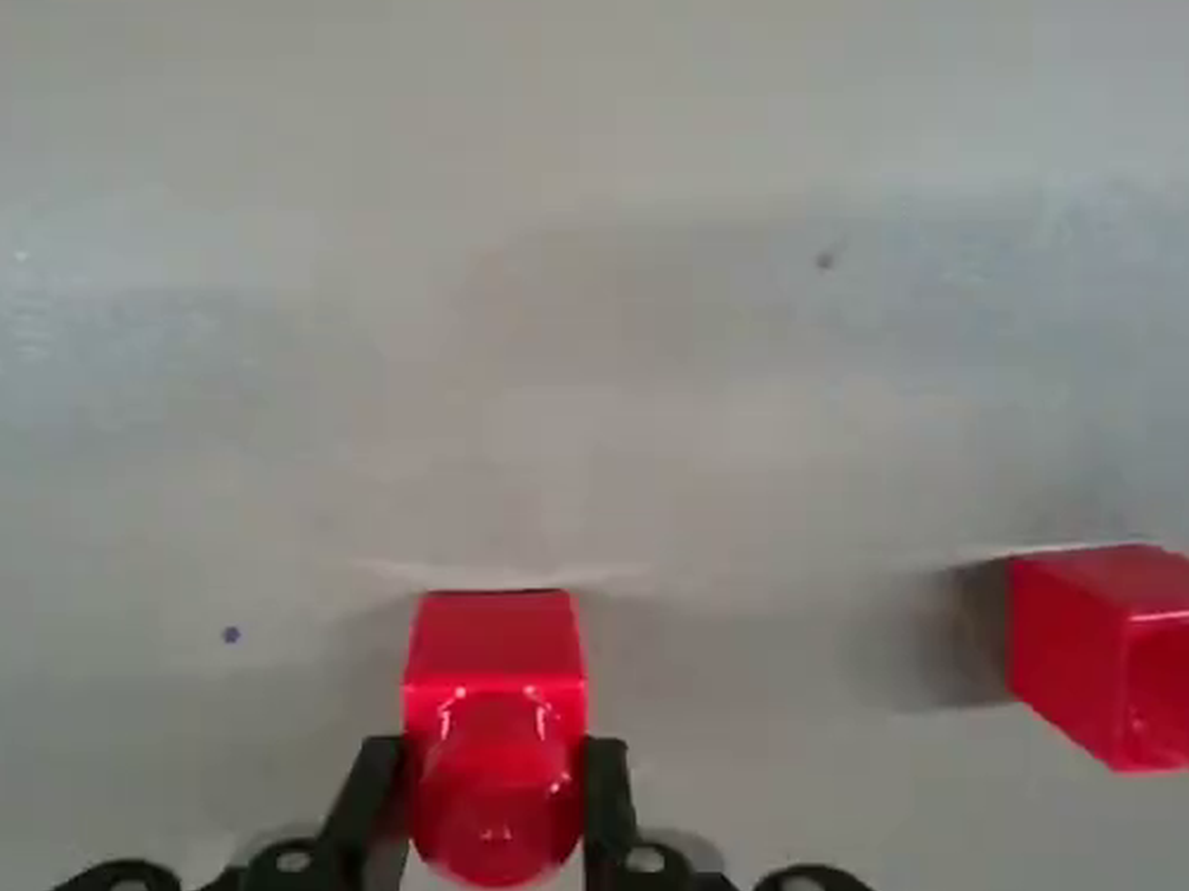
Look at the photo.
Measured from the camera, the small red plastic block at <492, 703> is fifteen centimetres away.
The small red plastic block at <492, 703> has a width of three centimetres.
